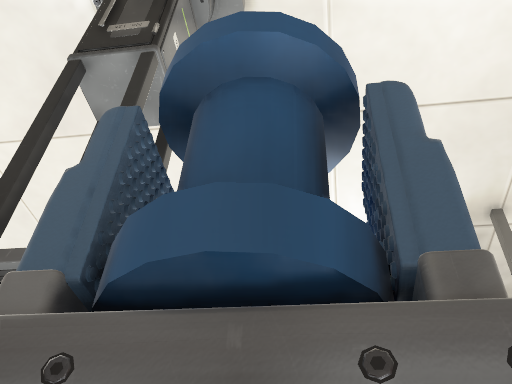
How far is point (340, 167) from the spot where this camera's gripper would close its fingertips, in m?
1.55

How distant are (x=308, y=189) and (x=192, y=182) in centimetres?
2.4

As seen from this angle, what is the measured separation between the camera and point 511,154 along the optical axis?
5.156 feet

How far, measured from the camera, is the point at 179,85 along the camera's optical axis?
0.12m

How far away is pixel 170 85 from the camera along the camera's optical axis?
0.409ft

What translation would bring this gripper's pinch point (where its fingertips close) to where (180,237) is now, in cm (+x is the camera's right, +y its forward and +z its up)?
(-1.3, -5.8, -1.8)

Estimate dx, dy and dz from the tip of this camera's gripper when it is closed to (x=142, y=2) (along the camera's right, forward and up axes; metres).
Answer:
(-0.229, 0.832, 0.369)

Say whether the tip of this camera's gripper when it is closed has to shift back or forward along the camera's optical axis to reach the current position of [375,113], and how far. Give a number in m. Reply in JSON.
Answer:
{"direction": "back", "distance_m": 0.026}

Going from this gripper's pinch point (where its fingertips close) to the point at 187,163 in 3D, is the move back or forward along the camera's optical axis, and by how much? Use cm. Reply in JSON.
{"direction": "back", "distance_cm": 2.2}

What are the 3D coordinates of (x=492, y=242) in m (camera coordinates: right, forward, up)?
(0.942, 1.911, -0.201)

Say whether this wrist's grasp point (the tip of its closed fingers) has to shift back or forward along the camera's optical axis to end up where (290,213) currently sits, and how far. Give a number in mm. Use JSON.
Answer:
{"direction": "back", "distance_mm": 55}

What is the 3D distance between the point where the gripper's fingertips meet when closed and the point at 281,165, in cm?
3.4

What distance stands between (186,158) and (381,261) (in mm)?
51

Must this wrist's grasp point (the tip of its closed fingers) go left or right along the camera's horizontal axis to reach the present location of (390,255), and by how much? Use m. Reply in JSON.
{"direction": "right", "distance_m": 0.023}

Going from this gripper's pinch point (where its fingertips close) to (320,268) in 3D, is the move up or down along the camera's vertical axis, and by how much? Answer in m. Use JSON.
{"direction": "down", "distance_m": 0.023}

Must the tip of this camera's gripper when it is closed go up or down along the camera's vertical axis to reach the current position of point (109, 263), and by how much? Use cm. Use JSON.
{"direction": "down", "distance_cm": 2.4}

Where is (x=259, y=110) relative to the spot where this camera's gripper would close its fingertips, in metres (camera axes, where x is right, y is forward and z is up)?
(0.000, -0.023, 0.007)

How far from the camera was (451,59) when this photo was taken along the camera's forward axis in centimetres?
133.0

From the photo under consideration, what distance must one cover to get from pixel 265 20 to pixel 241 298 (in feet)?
0.24

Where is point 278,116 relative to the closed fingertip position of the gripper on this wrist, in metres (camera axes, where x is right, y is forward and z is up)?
(0.004, -0.023, 0.006)
